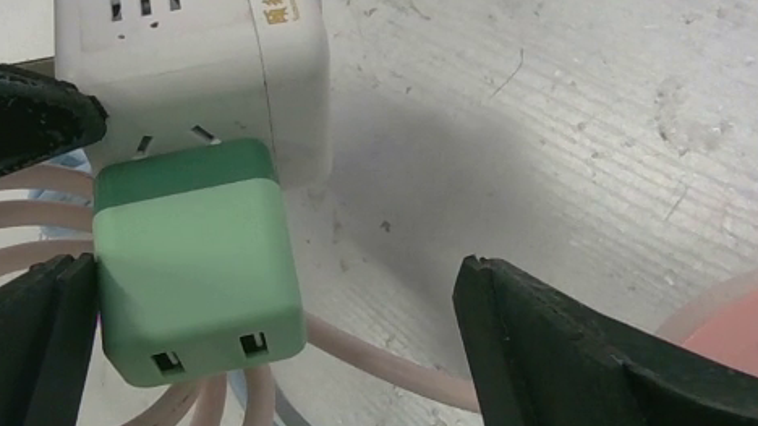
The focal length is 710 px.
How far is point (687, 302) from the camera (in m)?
0.202
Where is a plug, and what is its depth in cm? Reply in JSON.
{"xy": [188, 34], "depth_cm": 14.6}
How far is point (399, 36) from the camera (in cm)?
27.0
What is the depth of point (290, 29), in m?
0.145
